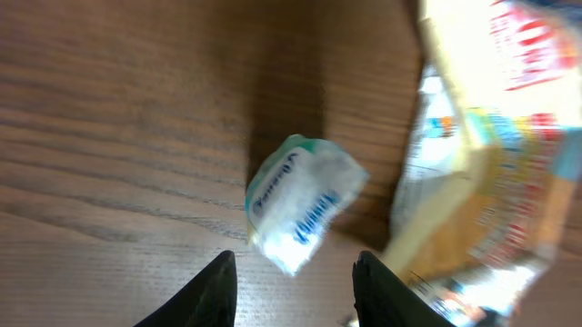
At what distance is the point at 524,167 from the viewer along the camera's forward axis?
138 millimetres

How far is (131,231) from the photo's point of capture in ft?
0.567

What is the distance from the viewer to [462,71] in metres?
0.148

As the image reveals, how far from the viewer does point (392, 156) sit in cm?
19.7

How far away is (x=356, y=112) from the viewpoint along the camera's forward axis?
0.611 feet

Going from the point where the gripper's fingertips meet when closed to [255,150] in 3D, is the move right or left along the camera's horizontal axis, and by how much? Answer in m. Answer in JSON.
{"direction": "left", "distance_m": 0.022}

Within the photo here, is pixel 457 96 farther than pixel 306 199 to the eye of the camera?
Yes

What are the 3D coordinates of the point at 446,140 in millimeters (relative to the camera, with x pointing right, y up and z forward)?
(92, 14, 177)

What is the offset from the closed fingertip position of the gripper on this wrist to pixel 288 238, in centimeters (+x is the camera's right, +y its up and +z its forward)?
(-0.1, 0.3, 2.6)

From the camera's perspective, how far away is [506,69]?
0.133m

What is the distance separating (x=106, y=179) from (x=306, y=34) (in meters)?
0.141

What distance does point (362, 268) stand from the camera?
0.280 feet

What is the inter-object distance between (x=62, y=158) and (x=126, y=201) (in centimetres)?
4.0

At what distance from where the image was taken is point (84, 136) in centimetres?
15.9

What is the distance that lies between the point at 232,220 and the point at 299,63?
0.104 metres

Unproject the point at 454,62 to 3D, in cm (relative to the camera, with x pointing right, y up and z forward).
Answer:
(8.1, 5.1, 14.8)

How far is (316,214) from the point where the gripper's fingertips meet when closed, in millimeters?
30

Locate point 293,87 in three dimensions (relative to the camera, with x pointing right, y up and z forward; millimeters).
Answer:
(0, 45, 176)

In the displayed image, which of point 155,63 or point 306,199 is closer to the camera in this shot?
point 306,199

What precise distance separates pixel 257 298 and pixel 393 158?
0.130m

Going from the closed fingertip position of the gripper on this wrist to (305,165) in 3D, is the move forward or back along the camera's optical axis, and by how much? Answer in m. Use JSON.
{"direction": "forward", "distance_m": 0.027}

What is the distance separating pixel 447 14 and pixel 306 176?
0.339ft

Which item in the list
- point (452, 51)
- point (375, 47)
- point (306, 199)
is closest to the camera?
point (306, 199)

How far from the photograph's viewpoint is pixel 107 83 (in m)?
0.156

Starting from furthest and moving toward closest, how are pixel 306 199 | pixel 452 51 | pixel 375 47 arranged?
pixel 375 47 > pixel 452 51 > pixel 306 199

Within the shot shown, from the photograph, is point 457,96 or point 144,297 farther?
point 144,297

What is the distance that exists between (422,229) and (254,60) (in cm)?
13.3
